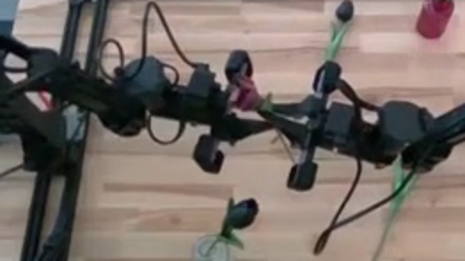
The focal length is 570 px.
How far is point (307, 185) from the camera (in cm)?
76.8
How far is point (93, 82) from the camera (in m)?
0.81
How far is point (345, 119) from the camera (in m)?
0.75
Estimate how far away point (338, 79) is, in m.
0.82
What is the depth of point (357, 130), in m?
0.81
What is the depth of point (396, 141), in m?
0.76
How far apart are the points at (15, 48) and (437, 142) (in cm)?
58.5
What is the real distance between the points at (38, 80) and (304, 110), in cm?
35.1
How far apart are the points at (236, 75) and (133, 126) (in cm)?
17.6
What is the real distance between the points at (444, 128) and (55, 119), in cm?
60.7
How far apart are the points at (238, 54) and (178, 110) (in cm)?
12.6
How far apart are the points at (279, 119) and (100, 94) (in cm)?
26.1
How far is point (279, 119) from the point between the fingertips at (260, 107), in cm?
3.4
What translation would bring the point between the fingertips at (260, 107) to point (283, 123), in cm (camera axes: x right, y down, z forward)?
3.3, 2.2, -0.9
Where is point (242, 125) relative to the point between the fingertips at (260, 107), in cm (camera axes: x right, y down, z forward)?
-2.8, 2.8, 2.4
